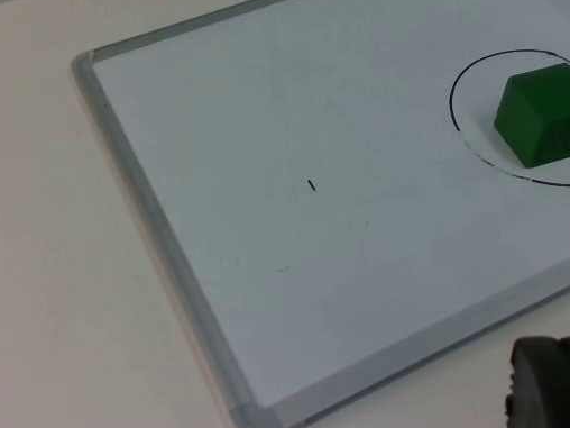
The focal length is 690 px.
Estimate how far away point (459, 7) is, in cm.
64.5
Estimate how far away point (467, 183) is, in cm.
50.3
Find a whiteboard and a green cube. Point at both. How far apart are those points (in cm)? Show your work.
Whiteboard: pixel (341, 210), depth ≈ 49.2 cm
Green cube: pixel (550, 111), depth ≈ 47.8 cm
Difference in the image plane ≈ 15.8 cm
Depth difference = 49.2 - 47.8 = 1.4 cm
Distance = √(difference in the image plane² + depth difference²) = √(15.8² + 1.4²) = 15.9 cm
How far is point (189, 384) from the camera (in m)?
0.411
